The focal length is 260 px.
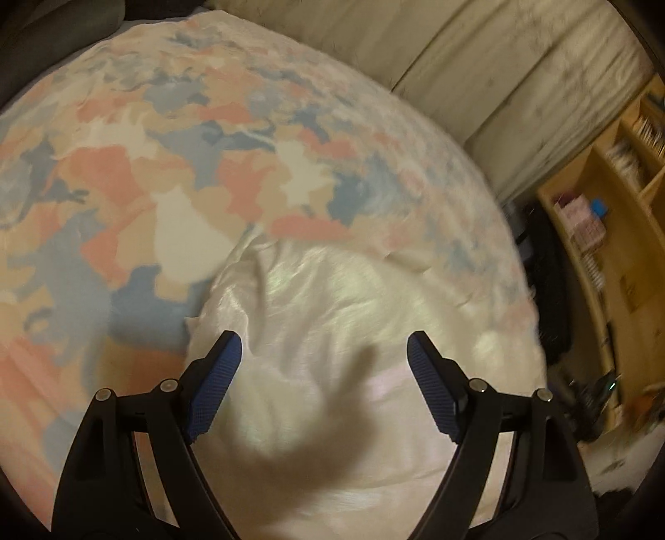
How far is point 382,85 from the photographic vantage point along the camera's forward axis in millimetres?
1078

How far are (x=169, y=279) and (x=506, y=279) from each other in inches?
35.51

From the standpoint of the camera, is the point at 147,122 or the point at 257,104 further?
the point at 257,104

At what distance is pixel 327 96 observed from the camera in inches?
23.43

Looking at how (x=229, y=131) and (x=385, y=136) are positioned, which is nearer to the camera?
(x=229, y=131)

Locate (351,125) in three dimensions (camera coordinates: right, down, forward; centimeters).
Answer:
(5.9, -34.9, 57.5)

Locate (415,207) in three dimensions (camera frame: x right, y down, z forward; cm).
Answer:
(19.5, -12.8, 54.4)

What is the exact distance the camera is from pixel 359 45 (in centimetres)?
91.2

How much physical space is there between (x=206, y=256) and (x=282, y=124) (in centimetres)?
30.7

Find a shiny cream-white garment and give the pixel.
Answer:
(341,341)

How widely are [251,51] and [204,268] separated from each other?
27.52 inches

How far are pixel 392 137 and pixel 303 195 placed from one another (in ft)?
1.582

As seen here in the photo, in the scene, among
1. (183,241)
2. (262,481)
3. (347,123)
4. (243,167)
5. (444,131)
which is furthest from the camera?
(444,131)

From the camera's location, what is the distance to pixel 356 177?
462 mm

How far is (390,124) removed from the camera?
2.412ft

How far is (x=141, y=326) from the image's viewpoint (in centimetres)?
17.5

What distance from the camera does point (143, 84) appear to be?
0.912 ft

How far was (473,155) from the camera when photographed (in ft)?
4.231
